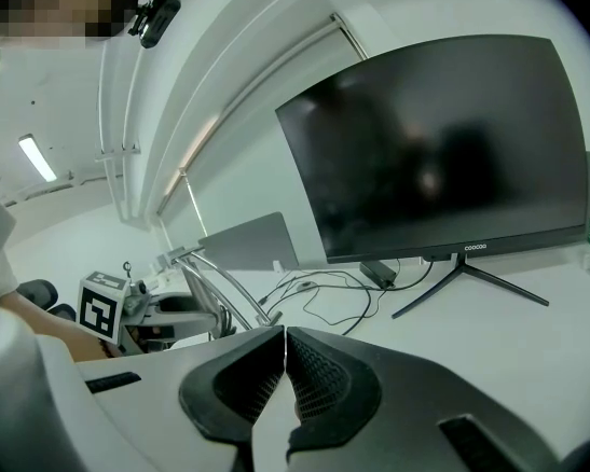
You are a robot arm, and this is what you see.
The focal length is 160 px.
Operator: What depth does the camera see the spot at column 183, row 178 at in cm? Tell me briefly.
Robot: Estimated at 147.9 cm.
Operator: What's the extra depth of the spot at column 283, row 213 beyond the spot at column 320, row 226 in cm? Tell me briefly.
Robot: 54.8 cm farther.
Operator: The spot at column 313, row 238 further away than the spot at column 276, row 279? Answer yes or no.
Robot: yes
